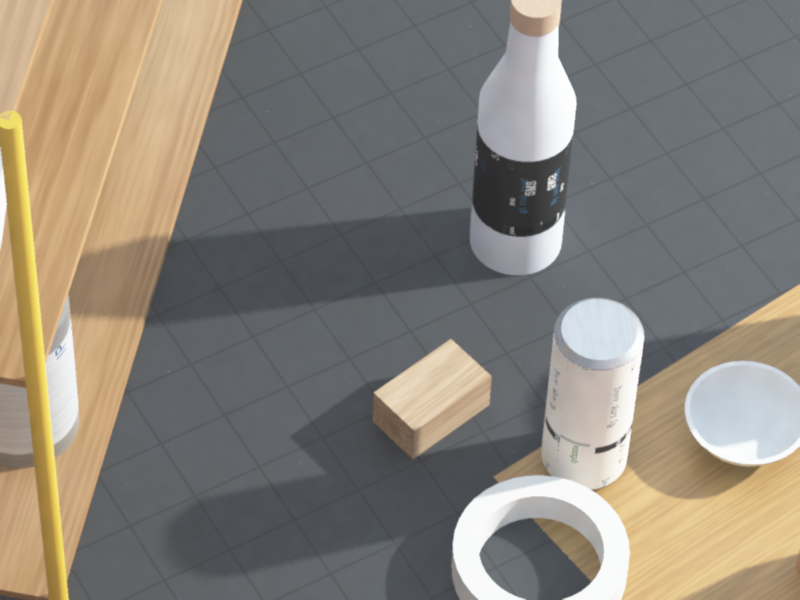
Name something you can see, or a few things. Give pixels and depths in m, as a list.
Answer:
- bottle (523, 147): 2.061 m
- block (431, 398): 2.064 m

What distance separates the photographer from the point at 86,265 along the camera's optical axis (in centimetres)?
215.1

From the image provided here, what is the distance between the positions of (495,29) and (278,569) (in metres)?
0.46

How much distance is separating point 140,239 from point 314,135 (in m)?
0.15

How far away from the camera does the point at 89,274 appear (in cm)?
214.6

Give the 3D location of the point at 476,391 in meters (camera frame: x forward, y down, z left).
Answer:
(2.074, 0.057, -0.047)

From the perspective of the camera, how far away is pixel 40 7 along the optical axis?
5.548 ft

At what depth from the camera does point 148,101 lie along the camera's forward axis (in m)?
2.24

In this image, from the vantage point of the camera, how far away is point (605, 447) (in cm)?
202.3

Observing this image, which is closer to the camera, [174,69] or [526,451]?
[526,451]

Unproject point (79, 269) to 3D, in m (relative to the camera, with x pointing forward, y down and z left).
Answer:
(2.148, -0.020, 0.206)

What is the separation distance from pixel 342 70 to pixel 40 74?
35.5 cm

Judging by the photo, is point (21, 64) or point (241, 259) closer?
point (21, 64)

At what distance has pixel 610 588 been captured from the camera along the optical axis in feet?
6.53

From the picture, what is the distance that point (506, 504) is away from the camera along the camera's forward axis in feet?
6.65

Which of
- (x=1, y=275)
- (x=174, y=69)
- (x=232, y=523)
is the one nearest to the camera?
(x=1, y=275)

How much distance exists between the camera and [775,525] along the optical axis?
6.725 ft

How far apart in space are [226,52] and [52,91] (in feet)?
1.11
